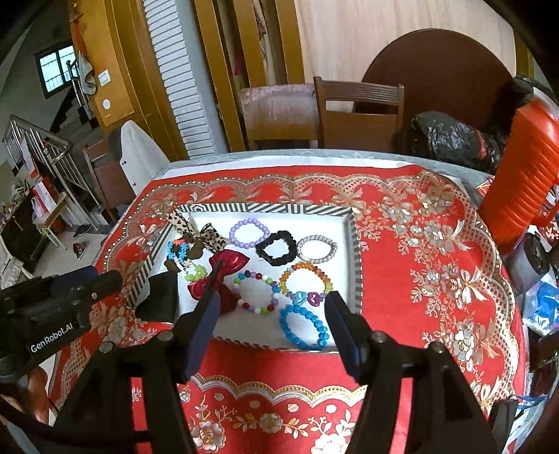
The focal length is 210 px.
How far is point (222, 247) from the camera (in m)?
0.324
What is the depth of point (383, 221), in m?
0.351
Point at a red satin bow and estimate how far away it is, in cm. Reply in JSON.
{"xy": [236, 261], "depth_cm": 32.2}
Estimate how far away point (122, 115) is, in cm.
82.8
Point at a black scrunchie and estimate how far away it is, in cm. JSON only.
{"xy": [284, 235], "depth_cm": 34.6}
